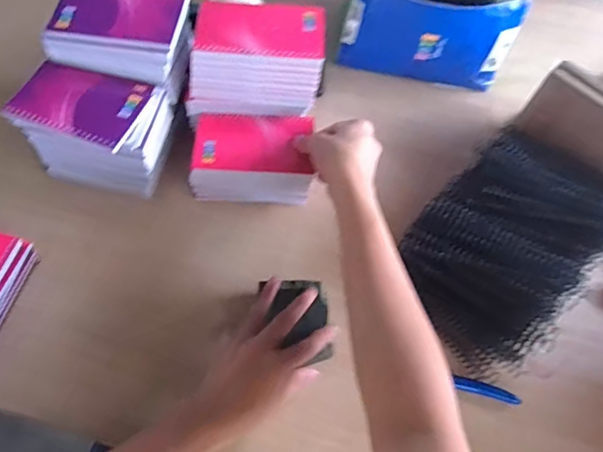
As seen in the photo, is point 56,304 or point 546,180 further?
point 546,180

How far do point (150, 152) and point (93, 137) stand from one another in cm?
6.4

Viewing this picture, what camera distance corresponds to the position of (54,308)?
477 mm

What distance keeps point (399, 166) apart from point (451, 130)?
96 millimetres

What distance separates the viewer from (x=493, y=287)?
1.569 ft

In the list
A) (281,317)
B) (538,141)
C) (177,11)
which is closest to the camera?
(281,317)

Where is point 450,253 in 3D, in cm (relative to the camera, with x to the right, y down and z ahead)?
(15.0, 2.9, 48.8)

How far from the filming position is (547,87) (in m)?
0.571

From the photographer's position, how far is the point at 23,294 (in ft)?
1.581

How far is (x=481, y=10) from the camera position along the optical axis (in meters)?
0.575

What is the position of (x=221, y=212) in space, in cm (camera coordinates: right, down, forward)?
(-10.0, -1.5, 56.2)

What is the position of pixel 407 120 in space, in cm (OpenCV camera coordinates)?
(15.0, -15.1, 68.7)

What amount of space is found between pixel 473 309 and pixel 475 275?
0.035 meters

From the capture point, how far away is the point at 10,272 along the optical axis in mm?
445

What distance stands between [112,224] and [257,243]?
17.0 centimetres

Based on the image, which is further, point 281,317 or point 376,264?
point 281,317

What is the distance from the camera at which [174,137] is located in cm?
60.5

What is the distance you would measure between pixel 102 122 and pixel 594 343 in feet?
1.839

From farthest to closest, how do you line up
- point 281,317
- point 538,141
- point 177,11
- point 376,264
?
point 538,141
point 177,11
point 281,317
point 376,264

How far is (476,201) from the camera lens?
0.514 meters

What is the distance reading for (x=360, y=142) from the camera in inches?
17.85

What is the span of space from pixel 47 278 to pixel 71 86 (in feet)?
0.683
